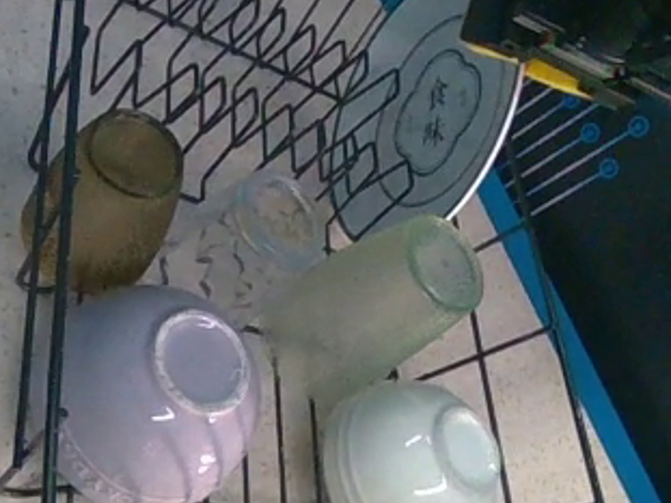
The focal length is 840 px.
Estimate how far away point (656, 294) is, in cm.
73.3
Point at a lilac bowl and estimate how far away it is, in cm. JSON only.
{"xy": [156, 400], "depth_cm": 36.3}
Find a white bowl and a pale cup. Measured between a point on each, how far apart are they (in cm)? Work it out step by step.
White bowl: pixel (411, 471), depth ≈ 45.4 cm
Pale cup: pixel (378, 296), depth ≈ 43.6 cm
Gap in the image plane ≈ 9.6 cm
Depth gap = 45.4 - 43.6 = 1.8 cm
Distance = √(gap in the image plane² + depth gap²) = √(9.6² + 1.8²) = 9.8 cm
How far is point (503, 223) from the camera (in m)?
0.800
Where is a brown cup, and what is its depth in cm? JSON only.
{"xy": [106, 193], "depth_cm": 38.1}
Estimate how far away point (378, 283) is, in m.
0.436
